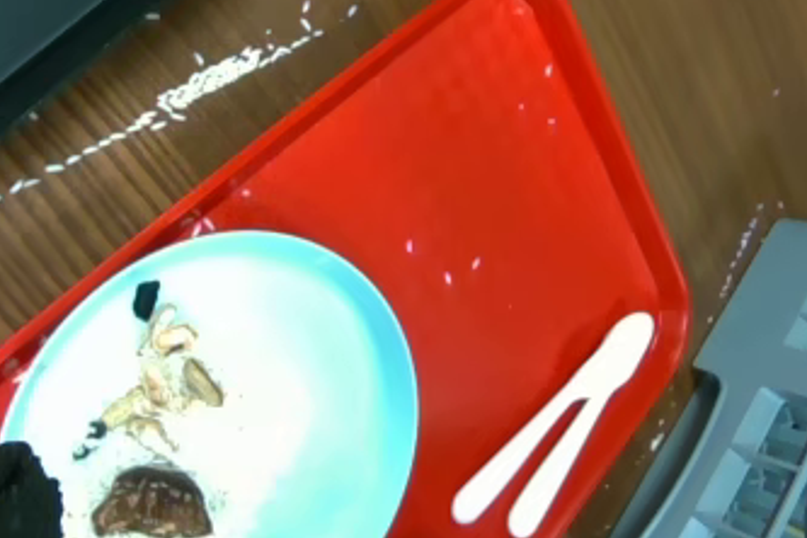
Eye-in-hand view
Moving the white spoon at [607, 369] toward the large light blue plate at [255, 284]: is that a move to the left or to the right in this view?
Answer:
left
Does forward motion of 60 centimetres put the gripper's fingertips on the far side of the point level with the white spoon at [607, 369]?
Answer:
Yep.
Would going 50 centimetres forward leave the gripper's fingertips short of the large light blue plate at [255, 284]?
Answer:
Nope.
